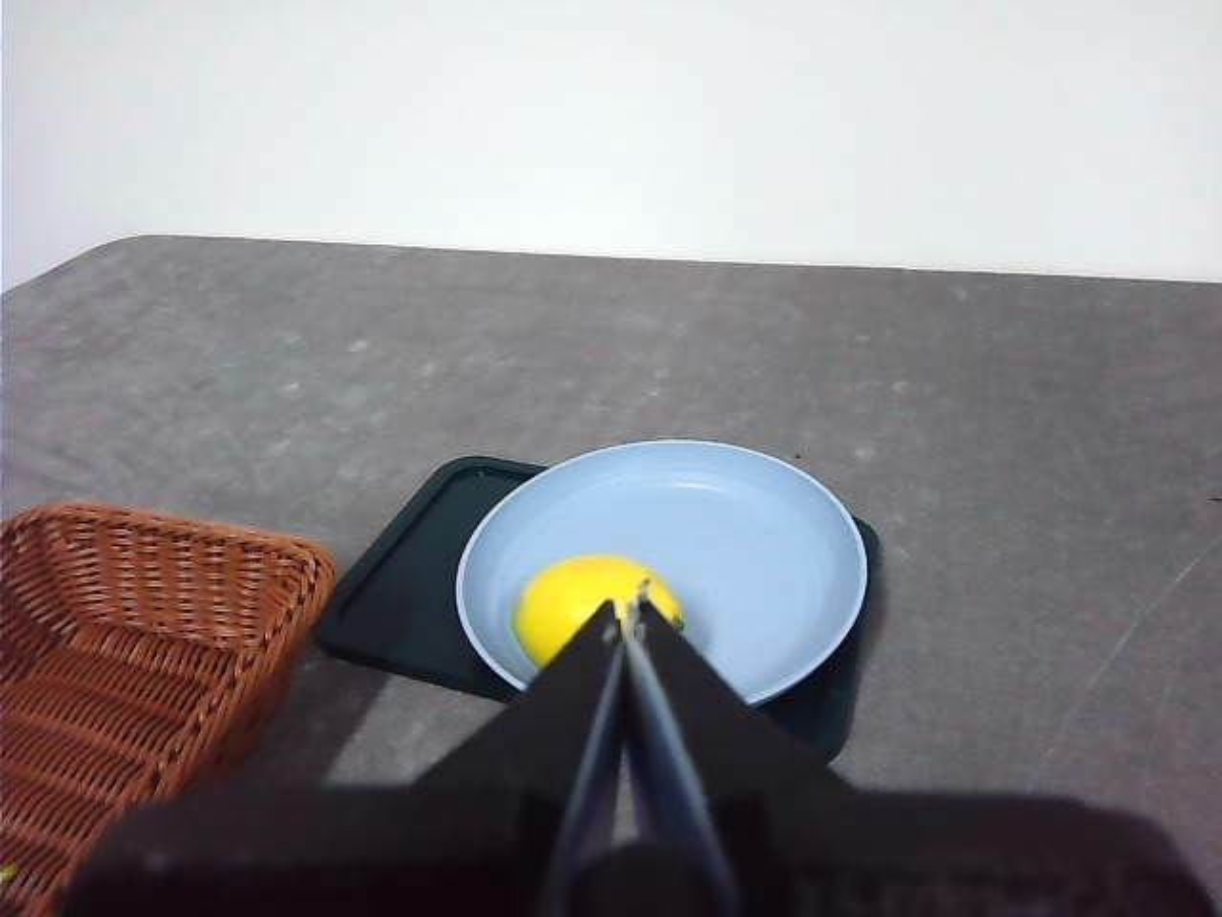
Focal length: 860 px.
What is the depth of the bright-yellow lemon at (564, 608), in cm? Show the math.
Physical size ≈ 6.8 cm
Edge pixels: (512, 624), (660, 581)
Size in pixels = √((660 - 512)² + (624 - 581)²) = 154 px
Depth = focal length · physical size / size in pixels = 860 · 6.8 / 154 = 38.0 cm
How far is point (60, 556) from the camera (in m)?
0.45
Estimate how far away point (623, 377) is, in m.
0.63
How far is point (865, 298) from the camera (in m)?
0.70
